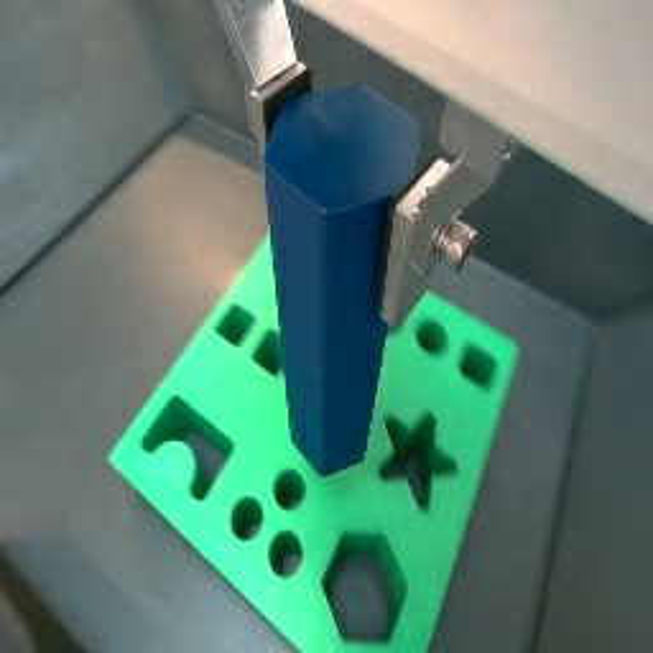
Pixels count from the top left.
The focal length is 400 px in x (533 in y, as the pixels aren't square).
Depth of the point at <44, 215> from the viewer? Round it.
44 centimeters
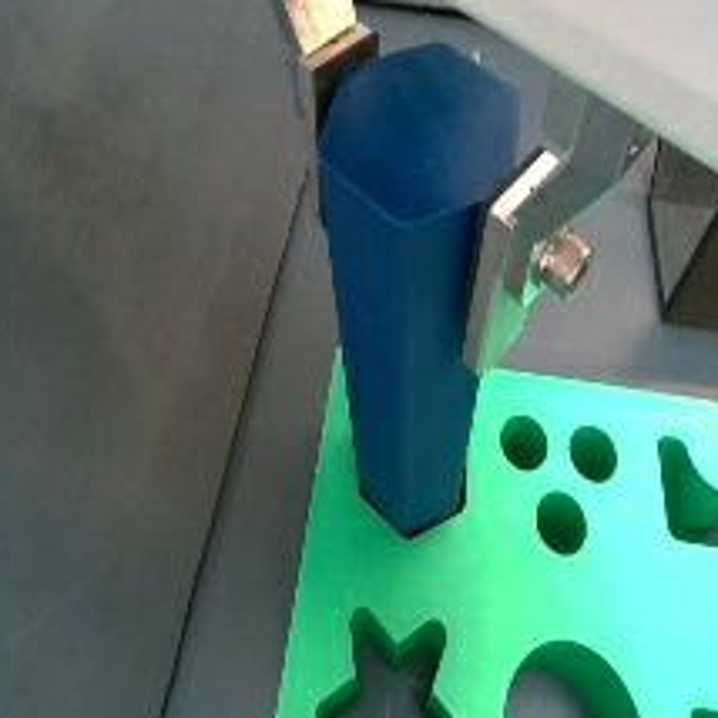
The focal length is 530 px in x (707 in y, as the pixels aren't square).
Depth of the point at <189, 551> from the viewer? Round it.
26 centimeters
